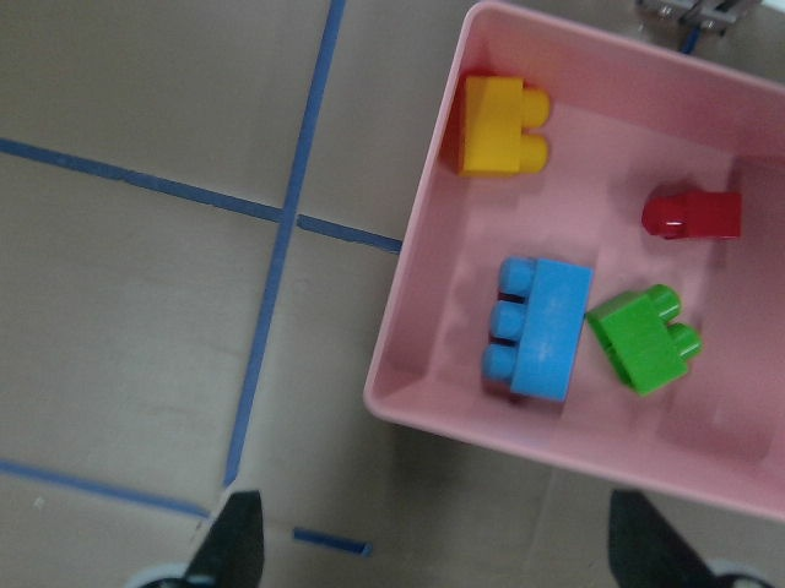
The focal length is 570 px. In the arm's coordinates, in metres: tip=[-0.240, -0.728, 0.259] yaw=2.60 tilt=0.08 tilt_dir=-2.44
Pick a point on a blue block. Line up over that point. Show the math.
Blue block: at (535, 327)
Where the gripper would land: (406, 361)
Offset right in the picture ~ 0.088 m
Offset up in the picture ~ 0.026 m
Picture right, in the arm's axes = (cos(yaw), sin(yaw)) = (cos(2.60), sin(2.60)) = (-0.857, 0.516)
Picture up, in the arm's axes = (-sin(yaw), cos(yaw)) = (-0.516, -0.857)
Move = offset right * picture right + offset up * picture up = 0.088 * (-0.857, 0.516) + 0.026 * (-0.516, -0.857) = (-0.089, 0.023) m
New position = tip + move = (-0.240, -0.728) + (-0.089, 0.023) = (-0.329, -0.705) m
Length of the move = sqrt((-0.089)**2 + 0.023**2) = 0.092 m
Lined up before the move (within 0.02 m)? 0.092 >= 0.02, so no
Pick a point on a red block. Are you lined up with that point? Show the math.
Red block: at (691, 214)
Where the gripper would land: (406, 361)
Offset right in the picture ~ 0.193 m
Offset up in the picture ~ 0.101 m
Picture right, in the arm's axes = (cos(yaw), sin(yaw)) = (cos(2.60), sin(2.60)) = (-0.857, 0.516)
Picture up, in the arm's axes = (-sin(yaw), cos(yaw)) = (-0.516, -0.857)
Move = offset right * picture right + offset up * picture up = 0.193 * (-0.857, 0.516) + 0.101 * (-0.516, -0.857) = (-0.218, 0.013) m
New position = tip + move = (-0.240, -0.728) + (-0.218, 0.013) = (-0.458, -0.715) m
Length of the move = sqrt((-0.218)**2 + 0.013**2) = 0.218 m
Lined up (within 0.02 m)? 0.218 >= 0.02, so no
